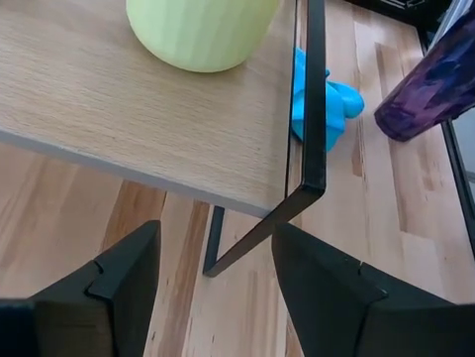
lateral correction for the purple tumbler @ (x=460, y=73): right
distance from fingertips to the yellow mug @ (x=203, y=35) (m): 0.107
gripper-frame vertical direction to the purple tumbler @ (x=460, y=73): up
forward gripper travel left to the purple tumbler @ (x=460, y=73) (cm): 25.4
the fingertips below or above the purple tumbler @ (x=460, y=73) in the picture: below
